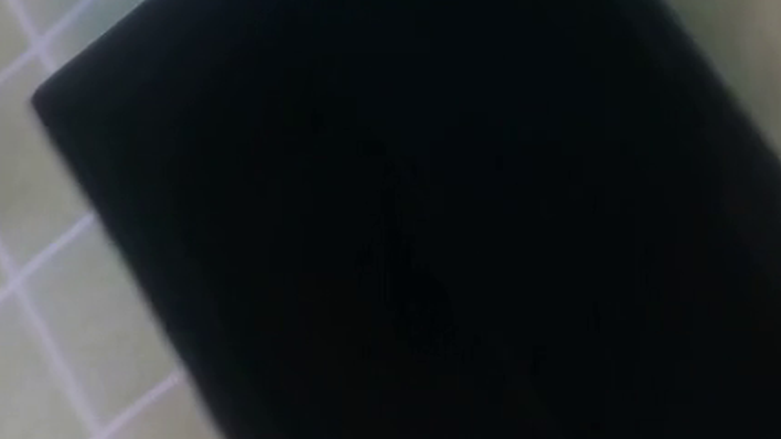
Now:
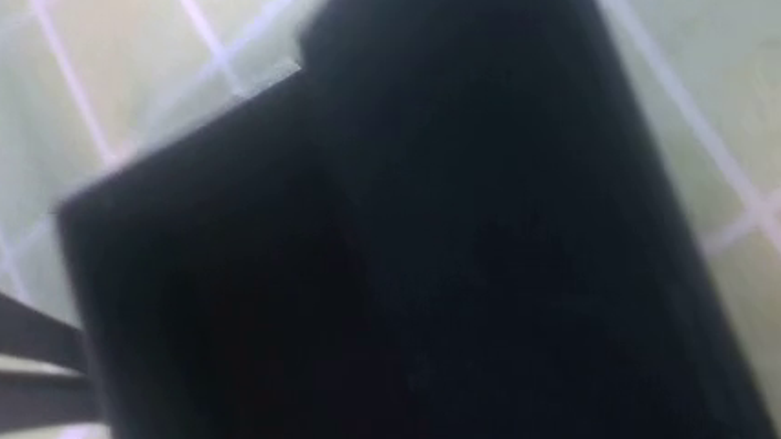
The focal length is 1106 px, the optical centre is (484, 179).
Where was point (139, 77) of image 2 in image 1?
out of view
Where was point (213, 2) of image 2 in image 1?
out of view
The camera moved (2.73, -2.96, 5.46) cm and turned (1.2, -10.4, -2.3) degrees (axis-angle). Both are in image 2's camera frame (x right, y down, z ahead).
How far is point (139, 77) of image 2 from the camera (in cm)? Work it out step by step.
Match in image 1: out of view, so can't triangulate
Estimated depth ≈ 26.3 cm
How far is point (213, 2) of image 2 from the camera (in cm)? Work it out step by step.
Match in image 1: out of view, so can't triangulate
Estimated depth ≈ 25.5 cm
